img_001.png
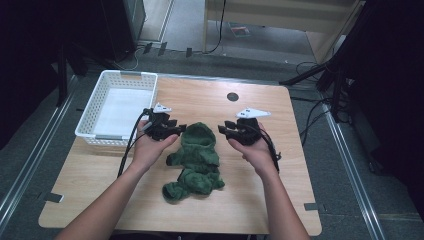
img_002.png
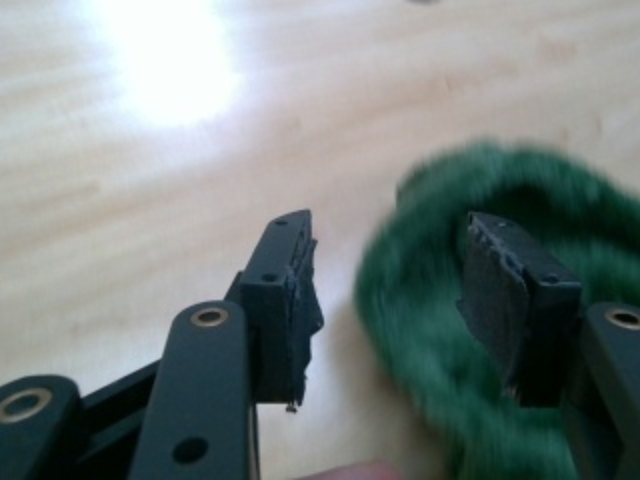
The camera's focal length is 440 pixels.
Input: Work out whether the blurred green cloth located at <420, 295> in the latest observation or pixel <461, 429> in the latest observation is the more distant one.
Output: blurred green cloth located at <420, 295> in the latest observation
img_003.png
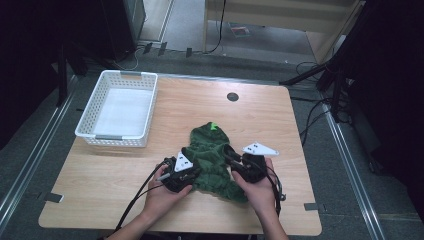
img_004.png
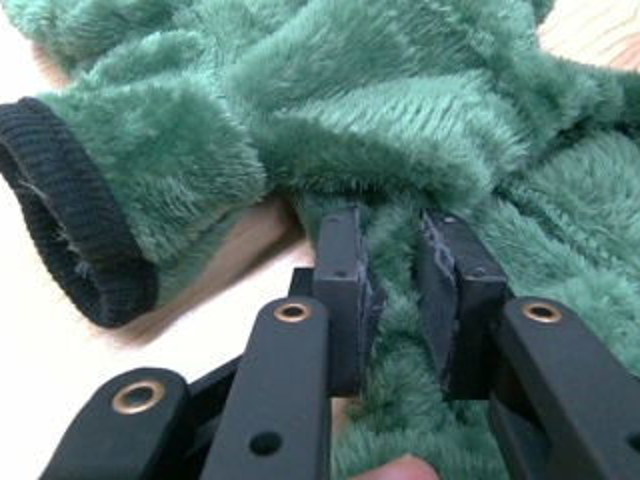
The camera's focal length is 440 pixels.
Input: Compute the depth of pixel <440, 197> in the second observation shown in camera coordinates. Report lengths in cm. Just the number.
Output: 14
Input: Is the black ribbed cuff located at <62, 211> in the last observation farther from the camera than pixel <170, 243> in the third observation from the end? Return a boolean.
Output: False
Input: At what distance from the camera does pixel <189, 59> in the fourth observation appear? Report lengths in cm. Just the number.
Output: 11
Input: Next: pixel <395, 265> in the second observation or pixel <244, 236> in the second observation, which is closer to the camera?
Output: pixel <395, 265> in the second observation
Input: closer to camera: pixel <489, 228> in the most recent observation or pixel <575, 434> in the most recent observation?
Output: pixel <575, 434> in the most recent observation
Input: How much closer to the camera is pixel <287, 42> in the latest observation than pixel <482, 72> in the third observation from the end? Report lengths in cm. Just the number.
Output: 18
